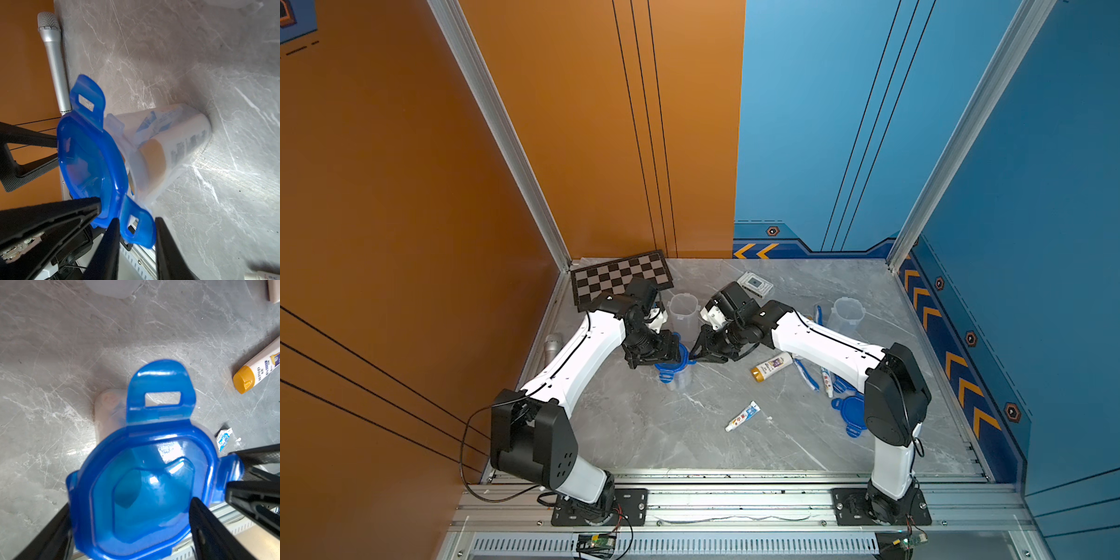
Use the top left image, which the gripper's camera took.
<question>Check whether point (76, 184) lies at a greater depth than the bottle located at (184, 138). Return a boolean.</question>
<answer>false</answer>
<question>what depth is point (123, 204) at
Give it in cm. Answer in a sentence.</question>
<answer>The estimated depth of point (123, 204) from the camera is 10.0 centimeters.</answer>
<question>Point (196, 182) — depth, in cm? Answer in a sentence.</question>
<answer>Relative to the camera, point (196, 182) sits at a depth of 22.4 centimeters.</answer>
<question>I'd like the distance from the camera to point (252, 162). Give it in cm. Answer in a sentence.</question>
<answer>The camera sees point (252, 162) at a depth of 17.3 centimeters.</answer>
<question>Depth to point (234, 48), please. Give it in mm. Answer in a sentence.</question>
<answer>Measured from the camera, point (234, 48) is 158 millimeters away.</answer>
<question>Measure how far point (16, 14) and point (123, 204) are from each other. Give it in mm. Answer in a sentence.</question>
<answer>Between point (16, 14) and point (123, 204), the distance is 552 millimeters.</answer>
